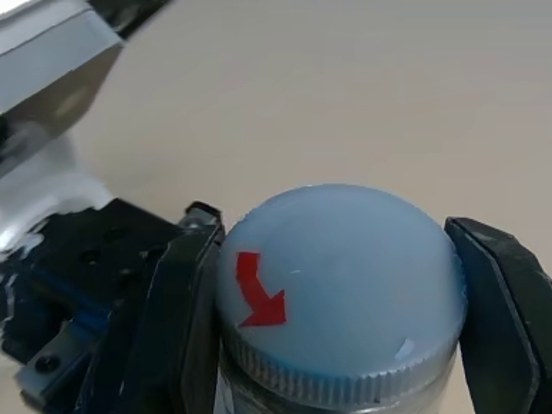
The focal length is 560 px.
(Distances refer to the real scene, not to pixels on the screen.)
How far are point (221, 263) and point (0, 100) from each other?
60mm

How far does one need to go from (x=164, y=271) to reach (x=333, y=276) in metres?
0.032

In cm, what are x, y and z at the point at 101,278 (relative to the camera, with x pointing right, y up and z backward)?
(-5.1, -2.1, -16.5)

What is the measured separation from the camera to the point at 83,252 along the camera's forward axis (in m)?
0.172

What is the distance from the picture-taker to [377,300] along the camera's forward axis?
0.344 ft

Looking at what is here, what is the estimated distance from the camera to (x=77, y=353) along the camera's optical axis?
15.7 centimetres

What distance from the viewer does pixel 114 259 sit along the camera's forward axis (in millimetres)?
171

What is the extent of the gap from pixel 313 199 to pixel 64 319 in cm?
9.1

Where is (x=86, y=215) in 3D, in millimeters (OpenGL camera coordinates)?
(-62, -3, -185)

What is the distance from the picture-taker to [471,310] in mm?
110

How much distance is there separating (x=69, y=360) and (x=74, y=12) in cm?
9.2

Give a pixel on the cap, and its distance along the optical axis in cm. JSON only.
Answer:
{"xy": [335, 286], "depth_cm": 10.6}

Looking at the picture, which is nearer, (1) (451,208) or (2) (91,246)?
(2) (91,246)

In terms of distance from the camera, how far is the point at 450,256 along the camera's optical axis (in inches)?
4.47

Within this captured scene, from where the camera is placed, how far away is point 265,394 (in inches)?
4.07

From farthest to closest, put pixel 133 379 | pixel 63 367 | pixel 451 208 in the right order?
pixel 451 208, pixel 63 367, pixel 133 379

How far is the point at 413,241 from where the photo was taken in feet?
0.377
